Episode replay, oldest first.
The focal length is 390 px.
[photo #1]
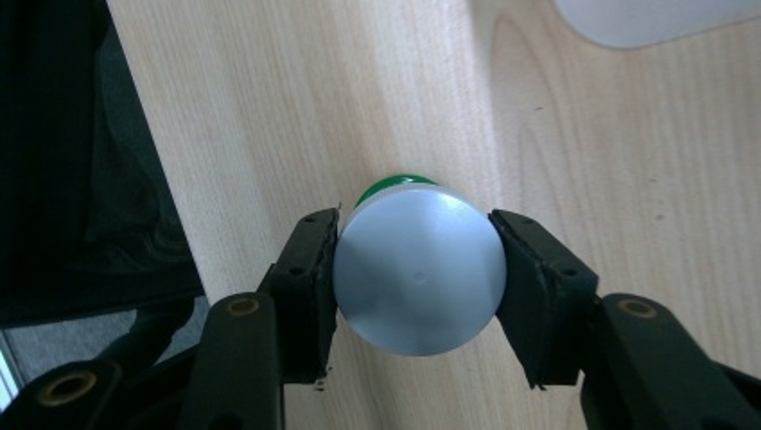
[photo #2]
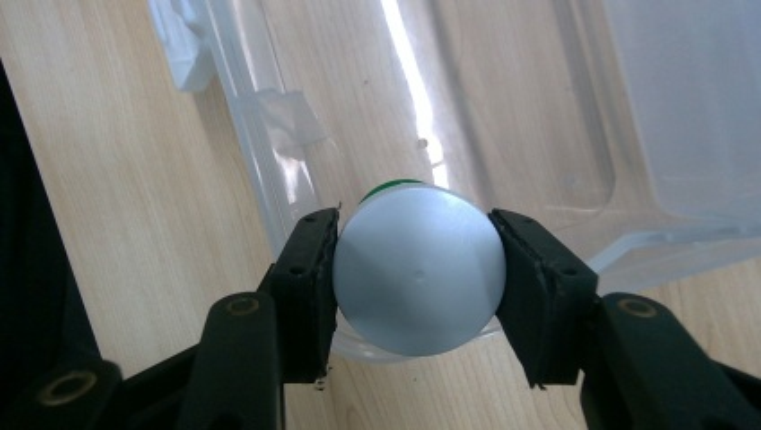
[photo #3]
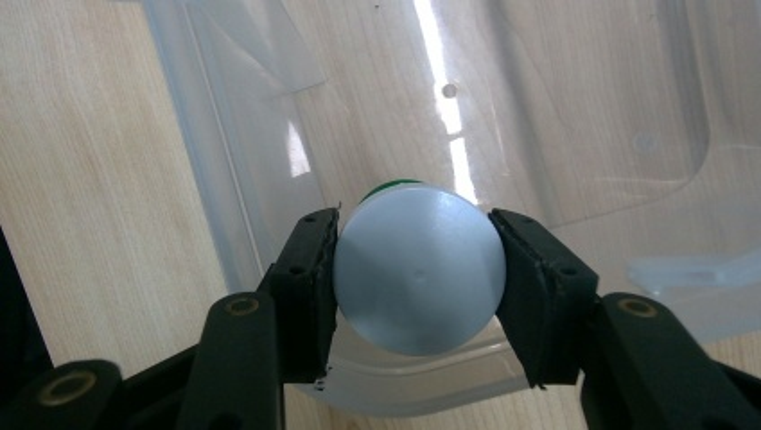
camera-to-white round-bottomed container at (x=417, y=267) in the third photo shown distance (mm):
83
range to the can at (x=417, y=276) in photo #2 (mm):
84
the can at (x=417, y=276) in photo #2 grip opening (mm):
38
